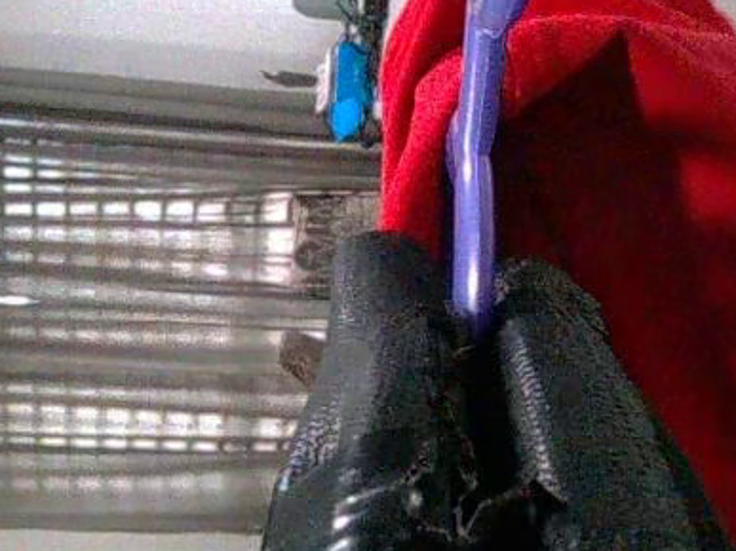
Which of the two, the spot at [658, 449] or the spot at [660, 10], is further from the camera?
spot at [660, 10]
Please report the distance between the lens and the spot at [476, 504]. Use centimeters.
6.4
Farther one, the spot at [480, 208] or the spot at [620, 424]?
spot at [480, 208]
